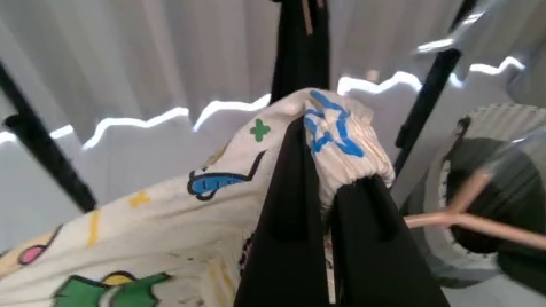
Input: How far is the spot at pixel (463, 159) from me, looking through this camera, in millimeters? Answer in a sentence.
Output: Along the camera's viewing axis, the spot at pixel (463, 159) is 1207 mm out.
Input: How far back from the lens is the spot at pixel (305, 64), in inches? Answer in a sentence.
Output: Looking through the camera, the spot at pixel (305, 64) is about 21.4 in away.
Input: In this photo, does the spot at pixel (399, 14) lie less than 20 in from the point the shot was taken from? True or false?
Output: False
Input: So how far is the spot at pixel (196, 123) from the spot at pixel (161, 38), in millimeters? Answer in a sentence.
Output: The Euclidean distance from the spot at pixel (196, 123) to the spot at pixel (161, 38) measures 392 mm.
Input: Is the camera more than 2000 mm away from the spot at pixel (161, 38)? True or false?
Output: False
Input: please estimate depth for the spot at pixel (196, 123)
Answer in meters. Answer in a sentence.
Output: The camera is separated from the spot at pixel (196, 123) by 1.505 m.
